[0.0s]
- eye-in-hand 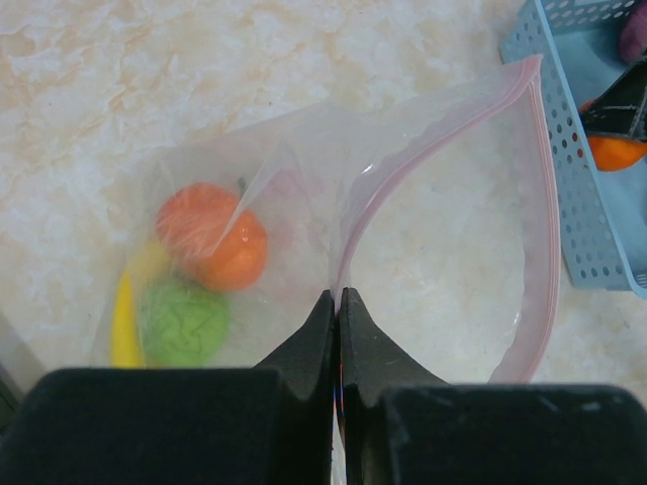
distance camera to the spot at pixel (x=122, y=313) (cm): 36.7
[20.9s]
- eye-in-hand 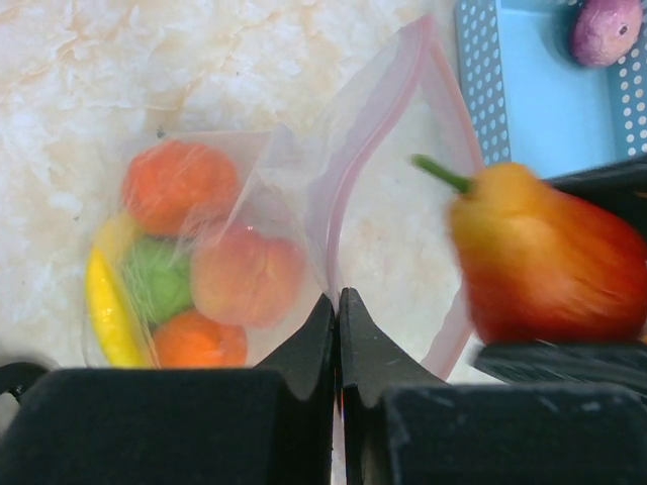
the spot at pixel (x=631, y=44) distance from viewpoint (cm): 44.3
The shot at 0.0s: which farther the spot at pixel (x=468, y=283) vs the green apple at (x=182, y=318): spot at pixel (x=468, y=283)
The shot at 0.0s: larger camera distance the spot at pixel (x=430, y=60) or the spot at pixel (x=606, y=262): spot at pixel (x=430, y=60)
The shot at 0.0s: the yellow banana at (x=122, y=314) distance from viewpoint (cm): 36.7
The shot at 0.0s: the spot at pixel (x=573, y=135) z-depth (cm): 37.5
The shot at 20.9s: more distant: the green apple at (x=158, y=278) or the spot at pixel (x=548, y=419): green apple at (x=158, y=278)
